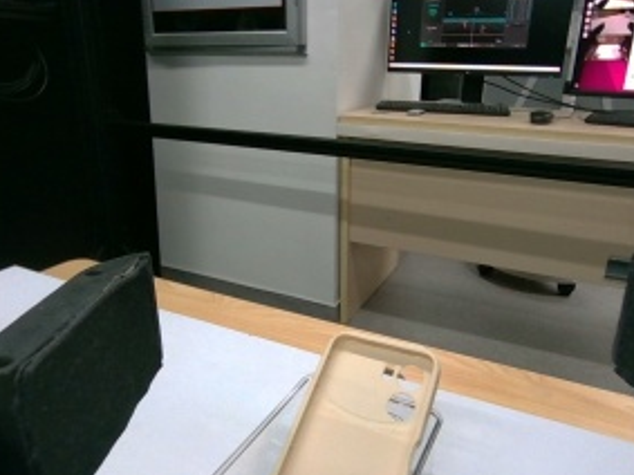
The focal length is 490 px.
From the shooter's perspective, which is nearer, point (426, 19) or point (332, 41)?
point (332, 41)

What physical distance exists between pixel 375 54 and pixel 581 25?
65.4 cm

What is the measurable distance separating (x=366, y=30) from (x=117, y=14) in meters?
0.781

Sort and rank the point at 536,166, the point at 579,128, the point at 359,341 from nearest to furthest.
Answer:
the point at 359,341, the point at 536,166, the point at 579,128

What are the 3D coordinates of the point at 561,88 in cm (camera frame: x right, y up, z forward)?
(82.6, 50.4, 159.8)

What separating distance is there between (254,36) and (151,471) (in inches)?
56.03

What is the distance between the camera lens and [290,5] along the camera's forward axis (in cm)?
144.8

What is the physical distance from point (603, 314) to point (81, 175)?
194.8cm

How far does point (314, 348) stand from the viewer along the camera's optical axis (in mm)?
543

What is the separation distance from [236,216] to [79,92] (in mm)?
641

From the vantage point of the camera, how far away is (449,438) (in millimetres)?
382

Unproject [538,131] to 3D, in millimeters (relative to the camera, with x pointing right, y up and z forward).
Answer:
(589, 282, 1258)

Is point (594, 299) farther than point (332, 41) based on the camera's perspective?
Yes

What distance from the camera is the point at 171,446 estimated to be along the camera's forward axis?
1.247 feet

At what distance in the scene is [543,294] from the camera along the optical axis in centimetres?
196.4

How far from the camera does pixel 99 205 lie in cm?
163.5

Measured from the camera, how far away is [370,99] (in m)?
1.715

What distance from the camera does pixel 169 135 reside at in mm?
1479

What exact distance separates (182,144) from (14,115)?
0.543m

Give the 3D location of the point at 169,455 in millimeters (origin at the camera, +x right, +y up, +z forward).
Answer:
(-111, -164, 370)

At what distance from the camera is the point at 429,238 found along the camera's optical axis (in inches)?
60.17

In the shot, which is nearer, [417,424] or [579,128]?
[417,424]

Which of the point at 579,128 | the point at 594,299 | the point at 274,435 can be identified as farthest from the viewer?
the point at 594,299
